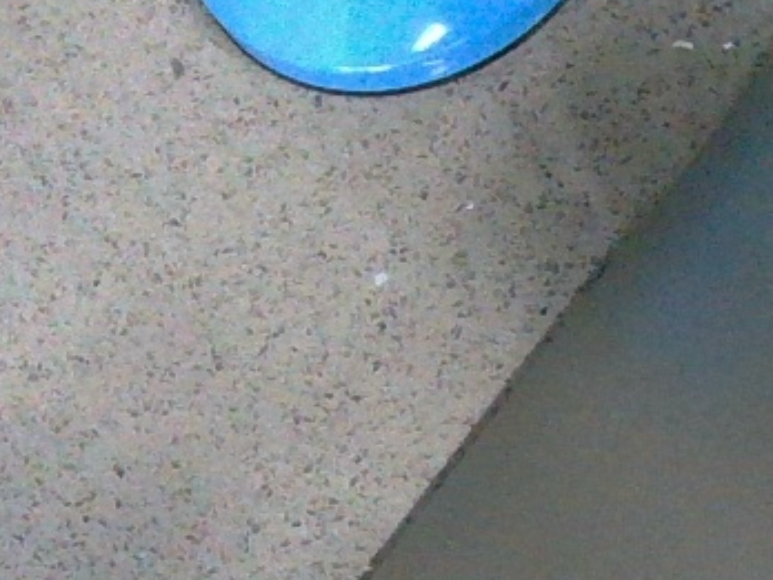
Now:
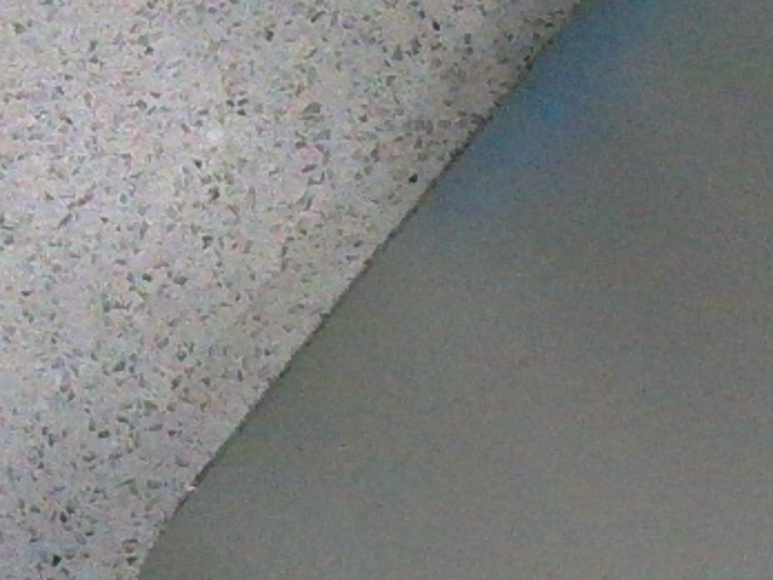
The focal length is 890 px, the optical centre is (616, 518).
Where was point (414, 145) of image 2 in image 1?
[543, 283]
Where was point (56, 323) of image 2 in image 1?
[257, 433]
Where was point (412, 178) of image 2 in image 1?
[542, 311]
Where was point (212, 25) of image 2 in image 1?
[377, 189]
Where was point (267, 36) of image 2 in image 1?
[422, 196]
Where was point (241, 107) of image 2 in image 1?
[402, 255]
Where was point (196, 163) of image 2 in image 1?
[366, 301]
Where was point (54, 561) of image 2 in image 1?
out of view
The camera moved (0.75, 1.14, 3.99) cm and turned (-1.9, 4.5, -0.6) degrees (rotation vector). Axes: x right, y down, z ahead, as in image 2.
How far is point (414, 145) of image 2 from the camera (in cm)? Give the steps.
Same point in image 1: (543, 283)
Lens distortion: small
With the camera's turn undone = (543, 283) rotated by (1.9, -4.5, 0.6) degrees = (474, 248)
Parallax in y = 248 - 145 = 103 px
Pixels from centre = 248 - 518 = -270 px
Depth = (focal length * move down - pixels from centre * move ahead) / parallax = (890 * 1.14 - (-270) * 3.99) / 103 = (1014.6 - (-1077.3)) / 103 = 2091.9 / 103 = 20.3 cm
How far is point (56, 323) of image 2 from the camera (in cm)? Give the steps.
Same point in image 1: (257, 433)
Lens distortion: small
With the camera's turn undone = (257, 433) rotated by (1.9, -4.5, 0.6) degrees = (172, 395)
Parallax in x = 172 - 56 = 116 px
Pixels from centre = 172 - 616 = -444 px
Depth = (focal length * move right - pixels from centre * move ahead) / parallax = (890 * 0.75 - (-444) * 3.99) / 116 = (667.5 - (-1771.56)) / 116 = 2439.06 / 116 = 21.0 cm
